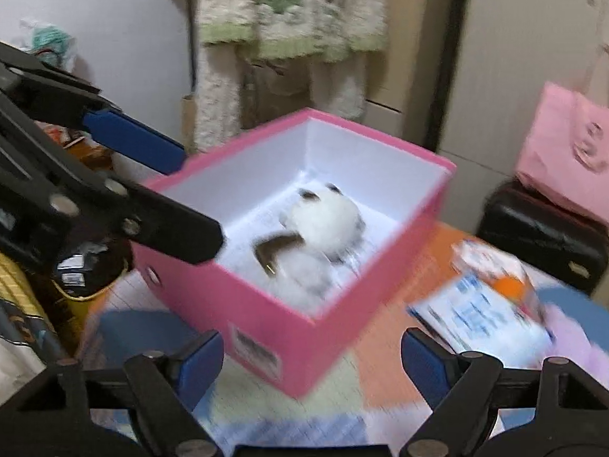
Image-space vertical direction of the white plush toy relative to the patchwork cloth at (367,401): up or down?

Up

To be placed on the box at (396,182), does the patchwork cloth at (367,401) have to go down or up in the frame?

Up

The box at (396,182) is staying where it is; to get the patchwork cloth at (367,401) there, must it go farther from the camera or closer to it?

Farther

